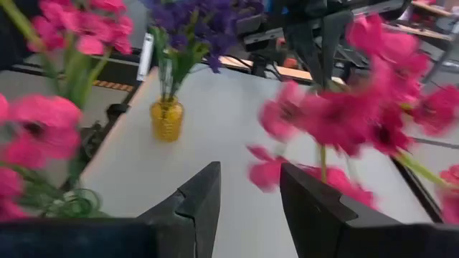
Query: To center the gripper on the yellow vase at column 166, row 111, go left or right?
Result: left
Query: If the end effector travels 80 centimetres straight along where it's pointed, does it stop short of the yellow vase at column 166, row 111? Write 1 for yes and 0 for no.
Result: 0
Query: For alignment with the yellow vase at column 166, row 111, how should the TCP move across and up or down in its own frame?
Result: 14.9 centimetres to the left, 8.2 centimetres down
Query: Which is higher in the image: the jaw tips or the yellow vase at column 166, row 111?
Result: the yellow vase at column 166, row 111
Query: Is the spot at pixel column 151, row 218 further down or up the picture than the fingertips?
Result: down
